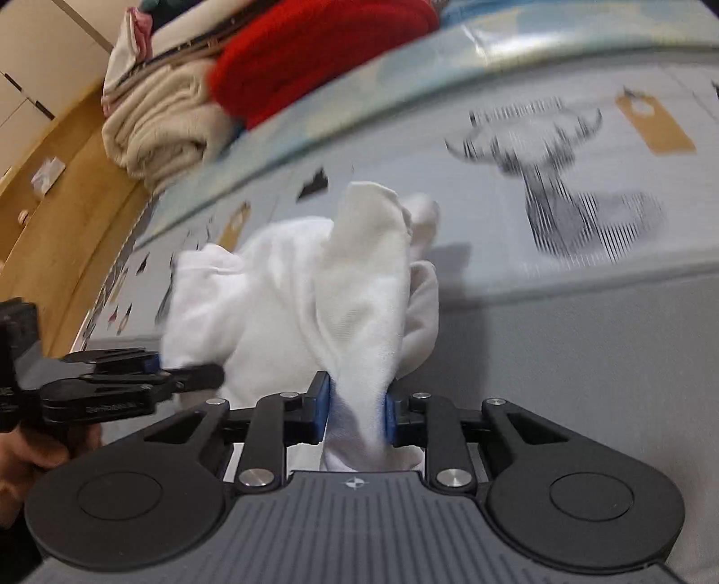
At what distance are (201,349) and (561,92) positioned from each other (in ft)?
1.52

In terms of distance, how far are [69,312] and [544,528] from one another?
1.35 metres

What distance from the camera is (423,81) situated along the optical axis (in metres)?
0.44

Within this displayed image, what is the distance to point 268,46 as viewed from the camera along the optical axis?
57.2 cm

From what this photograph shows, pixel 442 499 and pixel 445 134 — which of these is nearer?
pixel 442 499

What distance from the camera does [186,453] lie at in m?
0.06

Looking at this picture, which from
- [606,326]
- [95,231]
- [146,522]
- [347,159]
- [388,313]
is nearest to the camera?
[146,522]

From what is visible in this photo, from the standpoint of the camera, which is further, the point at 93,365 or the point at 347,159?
the point at 347,159

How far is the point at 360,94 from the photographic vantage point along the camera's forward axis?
21.45 inches

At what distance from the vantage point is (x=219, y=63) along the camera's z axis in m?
0.65

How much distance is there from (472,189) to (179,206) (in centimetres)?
80.9

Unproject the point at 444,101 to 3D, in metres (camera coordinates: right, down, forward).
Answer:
(0.124, -0.290, 0.408)

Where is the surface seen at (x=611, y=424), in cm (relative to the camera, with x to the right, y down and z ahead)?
(15.0, 7.1, 14.7)

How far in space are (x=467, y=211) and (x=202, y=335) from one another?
244 mm

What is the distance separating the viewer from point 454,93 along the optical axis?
1.325 ft

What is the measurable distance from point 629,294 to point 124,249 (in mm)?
1384

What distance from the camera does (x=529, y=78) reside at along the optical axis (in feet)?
1.10

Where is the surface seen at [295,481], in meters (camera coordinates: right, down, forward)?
(-0.012, 0.034, 0.057)

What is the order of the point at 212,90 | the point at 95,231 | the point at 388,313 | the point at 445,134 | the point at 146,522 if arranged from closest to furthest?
1. the point at 146,522
2. the point at 388,313
3. the point at 445,134
4. the point at 212,90
5. the point at 95,231

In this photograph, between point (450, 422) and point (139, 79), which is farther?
point (139, 79)

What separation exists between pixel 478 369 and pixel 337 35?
716 mm

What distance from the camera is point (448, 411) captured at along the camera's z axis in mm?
89

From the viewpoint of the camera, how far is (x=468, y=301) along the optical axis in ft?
0.80
